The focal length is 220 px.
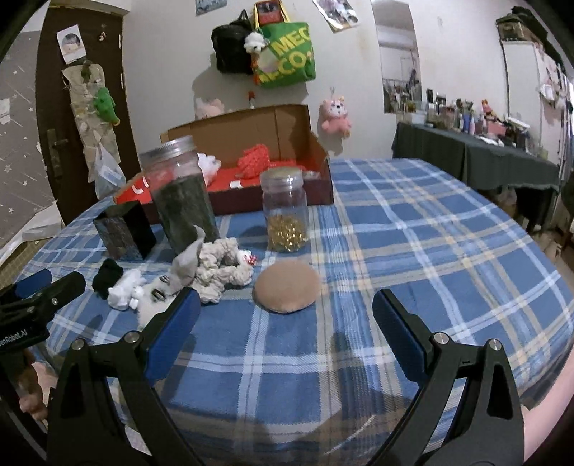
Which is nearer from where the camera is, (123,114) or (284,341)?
(284,341)

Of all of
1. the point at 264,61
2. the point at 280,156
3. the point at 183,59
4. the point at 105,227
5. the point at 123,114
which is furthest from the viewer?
the point at 123,114

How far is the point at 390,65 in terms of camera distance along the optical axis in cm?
99.2

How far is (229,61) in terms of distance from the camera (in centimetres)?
91.5

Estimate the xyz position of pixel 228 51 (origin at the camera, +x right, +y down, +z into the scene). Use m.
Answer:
(-0.297, -0.931, 0.854)

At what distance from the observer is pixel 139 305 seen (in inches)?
6.20

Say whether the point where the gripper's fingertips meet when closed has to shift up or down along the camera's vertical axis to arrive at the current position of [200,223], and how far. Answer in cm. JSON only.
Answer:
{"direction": "up", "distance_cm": 4.2}

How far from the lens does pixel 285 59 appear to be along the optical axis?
0.880m

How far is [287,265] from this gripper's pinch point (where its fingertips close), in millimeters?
68

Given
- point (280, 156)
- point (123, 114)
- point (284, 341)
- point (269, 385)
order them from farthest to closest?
1. point (123, 114)
2. point (280, 156)
3. point (284, 341)
4. point (269, 385)

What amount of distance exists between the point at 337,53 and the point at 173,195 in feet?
4.491

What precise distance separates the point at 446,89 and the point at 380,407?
1.778 metres

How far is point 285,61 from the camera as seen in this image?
2.912 ft

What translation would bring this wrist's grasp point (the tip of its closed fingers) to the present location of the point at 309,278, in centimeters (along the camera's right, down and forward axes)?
(1.9, 0.5, 5.0)

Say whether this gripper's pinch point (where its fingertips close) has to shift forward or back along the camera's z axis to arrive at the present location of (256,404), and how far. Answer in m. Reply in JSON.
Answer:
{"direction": "back", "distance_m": 0.032}

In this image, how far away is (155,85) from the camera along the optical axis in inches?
42.74

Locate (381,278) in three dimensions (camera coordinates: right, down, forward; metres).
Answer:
(0.083, 0.043, 0.174)

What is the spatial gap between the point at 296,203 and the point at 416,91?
1.491 meters

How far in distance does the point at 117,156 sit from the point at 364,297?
1595mm

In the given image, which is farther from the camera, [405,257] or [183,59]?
[183,59]

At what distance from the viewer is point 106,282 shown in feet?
0.558

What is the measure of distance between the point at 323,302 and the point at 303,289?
0.019m

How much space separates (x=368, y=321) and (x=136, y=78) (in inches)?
72.47

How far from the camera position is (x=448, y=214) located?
0.785ft

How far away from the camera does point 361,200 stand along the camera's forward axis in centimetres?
30.4

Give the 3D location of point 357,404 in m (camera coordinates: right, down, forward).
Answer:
(0.040, 0.098, 0.089)

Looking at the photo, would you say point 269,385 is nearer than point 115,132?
Yes
